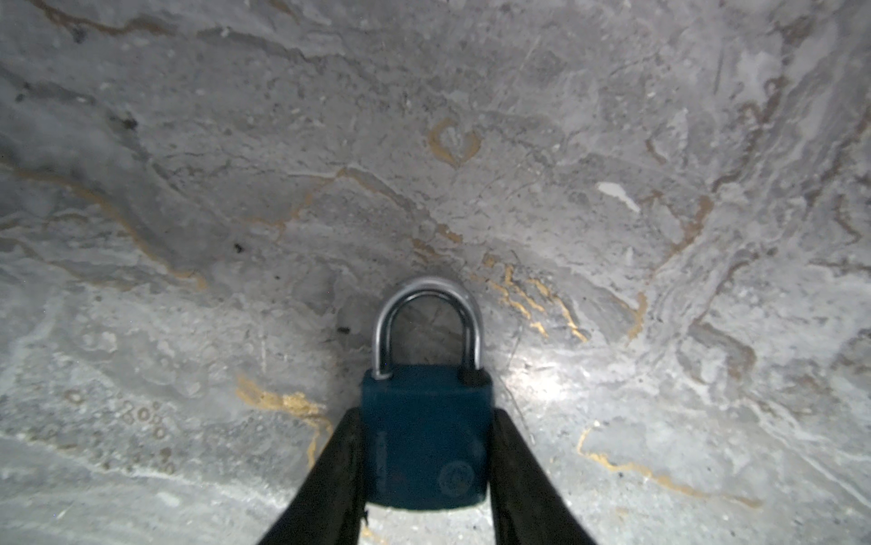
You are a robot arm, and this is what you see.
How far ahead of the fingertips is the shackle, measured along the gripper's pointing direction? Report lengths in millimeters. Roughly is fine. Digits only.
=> 13
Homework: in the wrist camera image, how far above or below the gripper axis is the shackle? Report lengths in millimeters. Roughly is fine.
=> up by 41
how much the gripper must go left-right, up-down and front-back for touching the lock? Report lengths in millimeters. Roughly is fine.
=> left by 0, then up by 16, then back by 4
